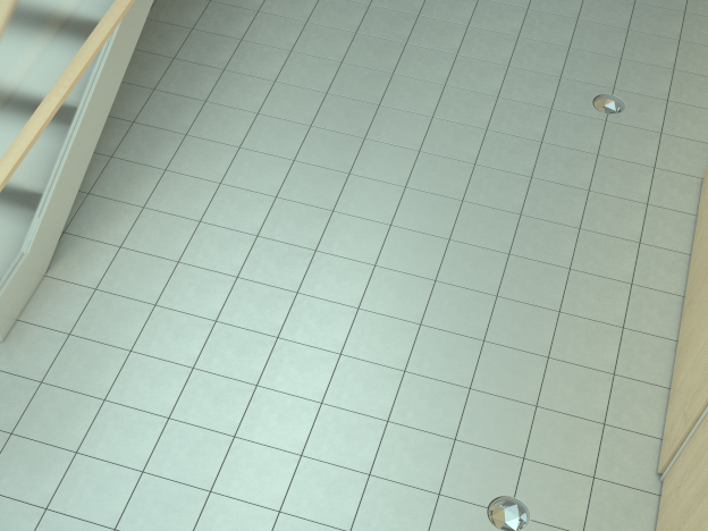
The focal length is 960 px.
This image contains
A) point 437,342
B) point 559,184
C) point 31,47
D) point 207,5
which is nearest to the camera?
point 31,47

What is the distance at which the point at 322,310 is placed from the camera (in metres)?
5.01

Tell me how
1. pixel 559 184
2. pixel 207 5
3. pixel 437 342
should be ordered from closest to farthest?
1. pixel 437 342
2. pixel 559 184
3. pixel 207 5

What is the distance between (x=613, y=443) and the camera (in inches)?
180

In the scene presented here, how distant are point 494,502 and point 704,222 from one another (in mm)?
2083

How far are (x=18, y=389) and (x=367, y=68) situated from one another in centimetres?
310

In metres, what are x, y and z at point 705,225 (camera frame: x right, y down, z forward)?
(1.80, -0.16, 5.44)

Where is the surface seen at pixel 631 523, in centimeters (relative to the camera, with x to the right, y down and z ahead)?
(123, 111, 424)

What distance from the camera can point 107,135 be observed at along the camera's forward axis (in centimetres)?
586

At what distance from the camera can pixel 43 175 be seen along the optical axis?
4879 millimetres

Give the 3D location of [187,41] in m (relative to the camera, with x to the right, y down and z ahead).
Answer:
(-1.04, -1.32, 6.57)

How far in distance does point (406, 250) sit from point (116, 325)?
5.20 ft

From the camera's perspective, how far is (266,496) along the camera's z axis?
416cm

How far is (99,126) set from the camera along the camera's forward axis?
539 cm

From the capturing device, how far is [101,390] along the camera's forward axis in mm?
4509

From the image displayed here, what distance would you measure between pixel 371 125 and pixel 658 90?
1.80 meters

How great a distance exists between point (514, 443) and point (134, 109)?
3049 mm

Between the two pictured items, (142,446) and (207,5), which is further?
(207,5)

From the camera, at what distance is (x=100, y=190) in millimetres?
5522

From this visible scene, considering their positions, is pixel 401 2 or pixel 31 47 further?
pixel 401 2

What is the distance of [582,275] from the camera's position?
5358 millimetres

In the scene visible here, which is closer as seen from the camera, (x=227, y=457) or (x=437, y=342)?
(x=227, y=457)

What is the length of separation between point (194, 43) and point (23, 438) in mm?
3113
